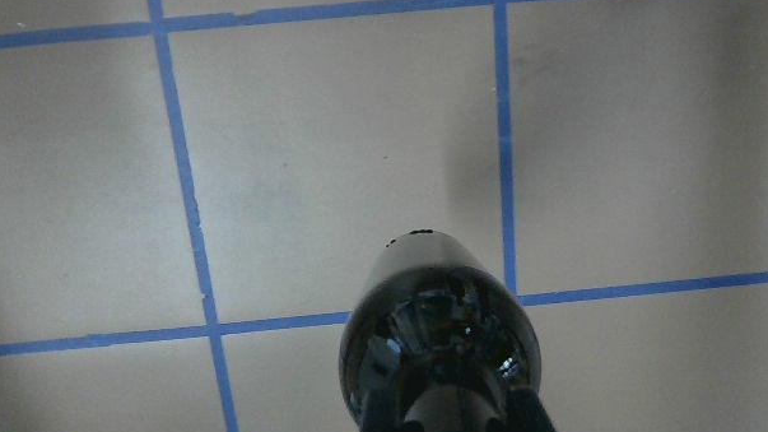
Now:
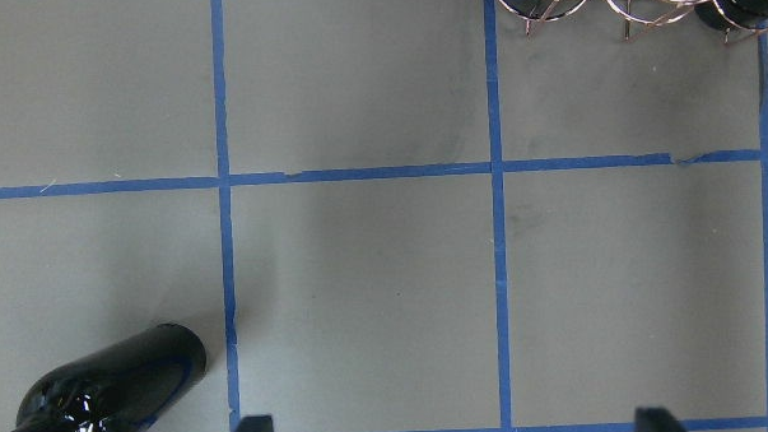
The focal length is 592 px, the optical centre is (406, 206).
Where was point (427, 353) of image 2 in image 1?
[420, 223]
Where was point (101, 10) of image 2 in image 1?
out of view
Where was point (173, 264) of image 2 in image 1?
[110, 134]
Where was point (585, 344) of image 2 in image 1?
[597, 204]
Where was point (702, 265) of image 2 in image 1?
[734, 109]
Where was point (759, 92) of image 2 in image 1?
out of view
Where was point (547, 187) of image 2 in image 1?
[559, 21]
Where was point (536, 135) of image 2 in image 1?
out of view
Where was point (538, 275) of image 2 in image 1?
[546, 128]
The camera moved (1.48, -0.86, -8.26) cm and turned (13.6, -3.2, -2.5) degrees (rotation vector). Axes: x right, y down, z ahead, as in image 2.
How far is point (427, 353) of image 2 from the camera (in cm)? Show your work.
Match in image 1: (420, 223)
Lens distortion: small
Without the rotation = (420, 223) rotated by (-13.6, 3.2, 2.5) degrees = (450, 369)
Shift in x = 450 - 427 = 23 px
Pixels from centre = 450 - 406 = 44 px
Depth = (focal length × move right - pixels from centre × move ahead) / shift = (592 × 1.48 - 44 × (-8.26)) / 23 = (876.16 - (-363.44)) / 23 = 1239.6 / 23 = 53.9 cm
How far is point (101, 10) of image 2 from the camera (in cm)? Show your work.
Match in image 1: out of view, so can't triangulate
Depth by eye ≈ 53.4 cm
